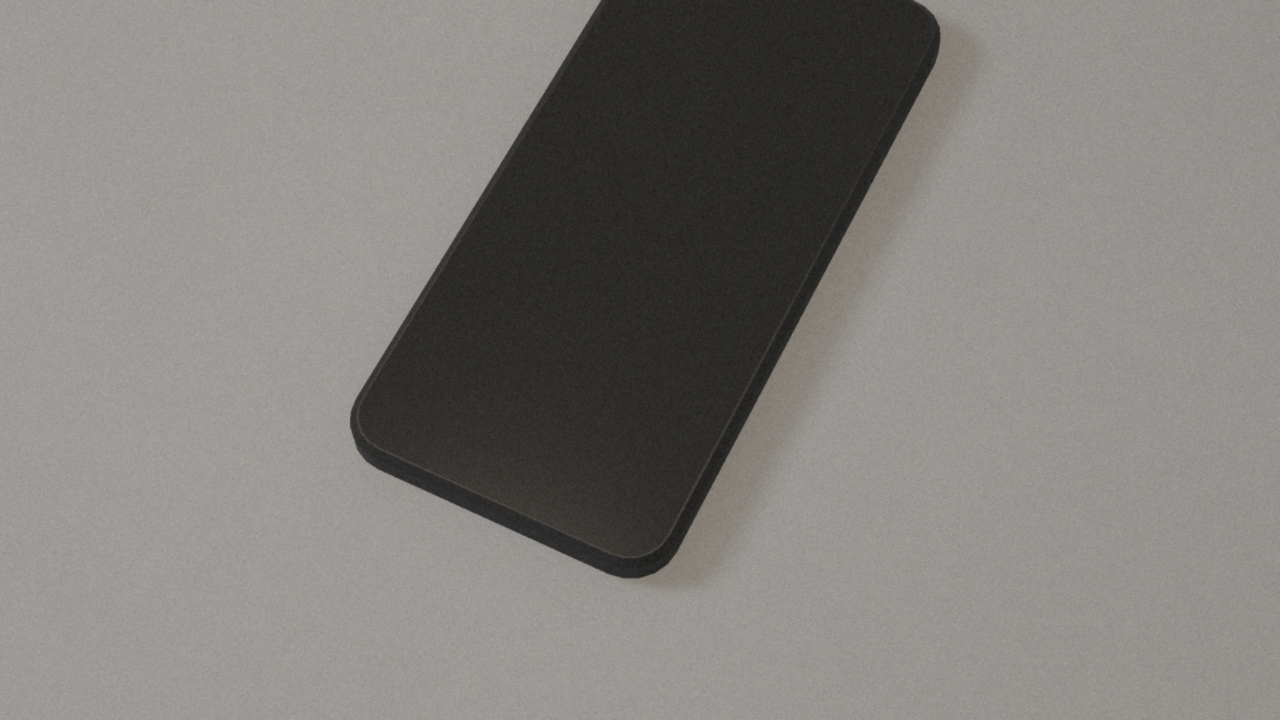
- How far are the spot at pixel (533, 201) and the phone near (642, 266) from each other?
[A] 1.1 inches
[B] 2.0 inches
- A
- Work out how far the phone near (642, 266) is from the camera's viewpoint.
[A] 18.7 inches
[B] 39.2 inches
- A
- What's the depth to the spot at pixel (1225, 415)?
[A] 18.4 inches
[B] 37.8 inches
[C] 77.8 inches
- A
